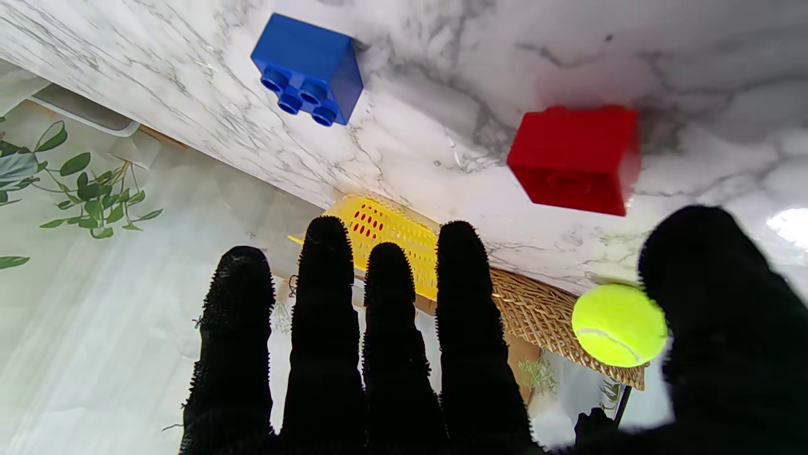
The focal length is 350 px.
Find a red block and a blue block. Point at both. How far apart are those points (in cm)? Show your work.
Red block: at (573, 157), depth ≈ 10.0 cm
Blue block: at (304, 57), depth ≈ 11.9 cm
Difference in the image plane ≈ 9.2 cm
Depth difference = 11.9 − 10.0 = 1.9 cm
Straight-line distance = √(difference in the image plane² + depth difference²) = √(9.2² + 1.9²) = 9.4 cm
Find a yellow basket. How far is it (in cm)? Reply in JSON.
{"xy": [380, 223], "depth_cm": 34.4}
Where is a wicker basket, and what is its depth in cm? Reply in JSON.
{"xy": [534, 304], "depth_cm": 41.2}
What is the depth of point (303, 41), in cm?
12.1
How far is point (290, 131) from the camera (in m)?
0.25
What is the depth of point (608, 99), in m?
0.10
